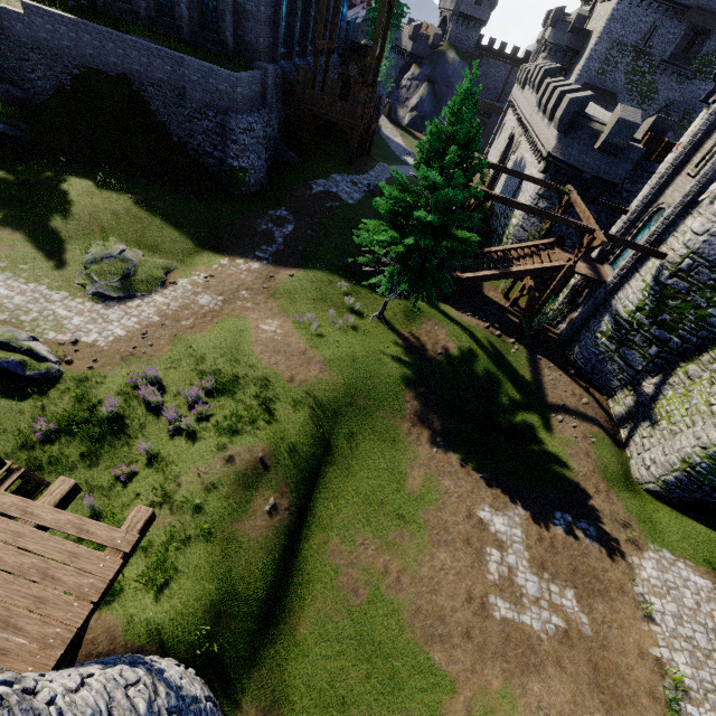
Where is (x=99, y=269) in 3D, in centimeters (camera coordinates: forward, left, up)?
(1720, 1245, 427)

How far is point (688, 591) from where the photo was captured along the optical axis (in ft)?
42.1

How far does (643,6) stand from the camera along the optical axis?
4025 cm

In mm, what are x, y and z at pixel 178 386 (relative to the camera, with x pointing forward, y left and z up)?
(14242, 7143, -1135)

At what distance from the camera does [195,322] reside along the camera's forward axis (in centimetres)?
1742

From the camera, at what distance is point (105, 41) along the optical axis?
69.5ft

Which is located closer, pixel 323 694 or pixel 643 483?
pixel 323 694

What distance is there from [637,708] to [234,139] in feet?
101

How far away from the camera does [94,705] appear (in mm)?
3518

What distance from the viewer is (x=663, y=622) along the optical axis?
11.9 meters

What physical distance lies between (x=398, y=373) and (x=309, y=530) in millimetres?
8083

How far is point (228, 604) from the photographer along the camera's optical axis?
9.21 meters

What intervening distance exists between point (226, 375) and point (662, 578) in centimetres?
1812

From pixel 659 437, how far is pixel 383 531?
13.8 meters

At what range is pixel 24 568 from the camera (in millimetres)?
4836

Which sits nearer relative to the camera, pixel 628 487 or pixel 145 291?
pixel 628 487

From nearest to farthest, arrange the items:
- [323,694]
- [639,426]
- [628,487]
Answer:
[323,694] → [628,487] → [639,426]

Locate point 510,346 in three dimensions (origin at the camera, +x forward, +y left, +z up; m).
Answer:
(20.52, -8.75, 0.67)

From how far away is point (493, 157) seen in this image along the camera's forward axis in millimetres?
47438

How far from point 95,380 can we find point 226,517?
26.1 feet

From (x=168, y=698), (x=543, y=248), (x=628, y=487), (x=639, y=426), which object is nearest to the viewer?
(x=168, y=698)

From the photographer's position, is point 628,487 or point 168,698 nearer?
point 168,698

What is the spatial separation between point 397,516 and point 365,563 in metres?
2.05
